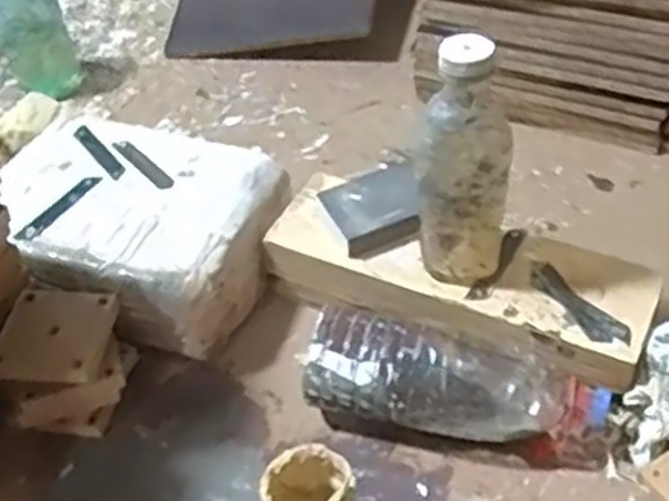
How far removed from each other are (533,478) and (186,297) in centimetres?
31.8

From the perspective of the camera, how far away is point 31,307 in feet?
2.369

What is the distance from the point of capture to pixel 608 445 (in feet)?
2.318

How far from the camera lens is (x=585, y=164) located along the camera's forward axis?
0.956m

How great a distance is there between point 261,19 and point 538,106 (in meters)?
0.383

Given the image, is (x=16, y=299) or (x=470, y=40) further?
(x=16, y=299)

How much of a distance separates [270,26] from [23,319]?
0.558m

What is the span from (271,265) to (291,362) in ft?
0.310

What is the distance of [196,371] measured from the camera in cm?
77.7

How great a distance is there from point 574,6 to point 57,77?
2.059 feet

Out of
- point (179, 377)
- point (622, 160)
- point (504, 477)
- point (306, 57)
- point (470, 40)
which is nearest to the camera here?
point (470, 40)

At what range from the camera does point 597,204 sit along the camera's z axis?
0.919 metres

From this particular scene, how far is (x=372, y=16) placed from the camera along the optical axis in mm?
1106

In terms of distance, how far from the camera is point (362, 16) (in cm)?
110.4

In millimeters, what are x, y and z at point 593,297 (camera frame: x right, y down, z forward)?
(216, 40, 729)

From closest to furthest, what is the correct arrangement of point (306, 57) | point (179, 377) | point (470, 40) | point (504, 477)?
point (470, 40) → point (504, 477) → point (179, 377) → point (306, 57)

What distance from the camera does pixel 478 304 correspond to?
730 mm

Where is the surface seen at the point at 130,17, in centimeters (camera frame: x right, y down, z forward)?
(-28.8, -32.9, 122.3)

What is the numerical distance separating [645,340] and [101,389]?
1.438 ft

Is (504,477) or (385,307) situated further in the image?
(385,307)

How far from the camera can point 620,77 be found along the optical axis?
3.016ft

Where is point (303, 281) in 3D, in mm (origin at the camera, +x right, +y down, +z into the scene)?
(-29, 29, 817)

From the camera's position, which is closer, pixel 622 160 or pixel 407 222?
pixel 407 222
